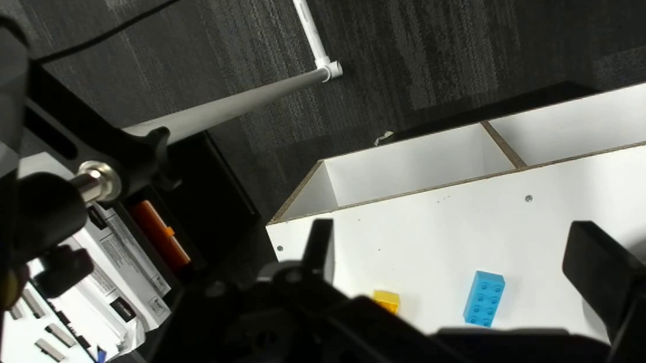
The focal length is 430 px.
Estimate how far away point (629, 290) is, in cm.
12.3
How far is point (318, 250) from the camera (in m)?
0.130
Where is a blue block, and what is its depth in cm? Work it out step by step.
Position in the image: (484, 298)
Edges: (468, 295), (499, 304)
Size in pixels = sqrt((499 - 468)**2 + (304 - 295)**2) = 32 px
Actual size ~ 3.7 cm
Depth = focal length * actual size / size in pixels = 430 * 3.7 / 32 = 49.7 cm
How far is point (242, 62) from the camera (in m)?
1.239
